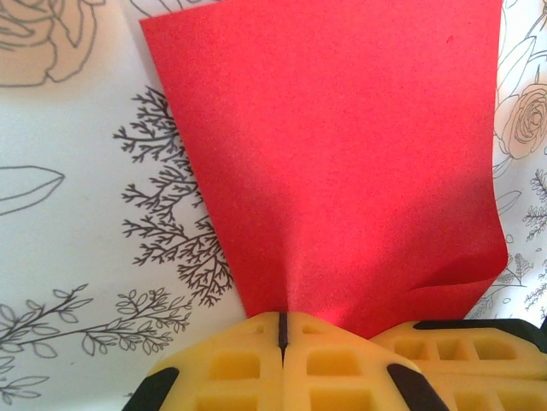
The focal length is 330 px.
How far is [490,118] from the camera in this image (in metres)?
0.104

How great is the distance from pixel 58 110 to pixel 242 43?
3.5 centimetres

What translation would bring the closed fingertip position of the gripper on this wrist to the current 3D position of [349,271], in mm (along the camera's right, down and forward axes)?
(20, -15, 6)

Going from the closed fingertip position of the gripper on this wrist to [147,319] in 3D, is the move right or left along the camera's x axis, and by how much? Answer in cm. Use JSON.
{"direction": "left", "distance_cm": 3.1}

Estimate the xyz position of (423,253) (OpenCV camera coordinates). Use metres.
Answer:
(0.050, 0.016, 0.113)

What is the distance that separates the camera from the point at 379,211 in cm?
9.7

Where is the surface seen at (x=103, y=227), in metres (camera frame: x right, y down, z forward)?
(-0.034, 0.004, 0.065)

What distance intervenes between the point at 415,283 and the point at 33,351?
0.111 metres

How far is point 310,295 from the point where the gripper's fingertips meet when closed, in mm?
12

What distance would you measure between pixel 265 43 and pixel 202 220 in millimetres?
39

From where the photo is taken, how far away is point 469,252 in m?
0.121

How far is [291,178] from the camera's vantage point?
8.0 centimetres

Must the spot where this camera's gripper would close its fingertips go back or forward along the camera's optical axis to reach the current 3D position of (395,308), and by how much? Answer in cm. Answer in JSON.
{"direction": "forward", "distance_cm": 2.3}

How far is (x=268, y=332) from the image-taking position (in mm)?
77

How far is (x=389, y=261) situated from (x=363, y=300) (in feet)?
0.049

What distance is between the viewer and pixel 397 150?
0.303ft

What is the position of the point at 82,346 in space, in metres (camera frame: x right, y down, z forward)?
(-0.042, 0.030, 0.071)

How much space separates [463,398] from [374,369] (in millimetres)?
46

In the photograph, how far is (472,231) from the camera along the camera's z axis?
0.118 metres

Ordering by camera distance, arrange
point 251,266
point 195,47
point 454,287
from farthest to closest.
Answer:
point 454,287 → point 251,266 → point 195,47

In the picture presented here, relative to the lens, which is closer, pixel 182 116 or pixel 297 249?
pixel 182 116

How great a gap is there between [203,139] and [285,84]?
0.84 inches

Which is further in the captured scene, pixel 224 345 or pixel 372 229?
pixel 372 229

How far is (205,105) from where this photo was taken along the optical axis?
6.5 cm

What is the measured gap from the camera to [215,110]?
67 millimetres

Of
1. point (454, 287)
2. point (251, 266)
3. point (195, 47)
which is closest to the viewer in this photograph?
point (195, 47)

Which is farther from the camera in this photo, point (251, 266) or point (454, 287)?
point (454, 287)
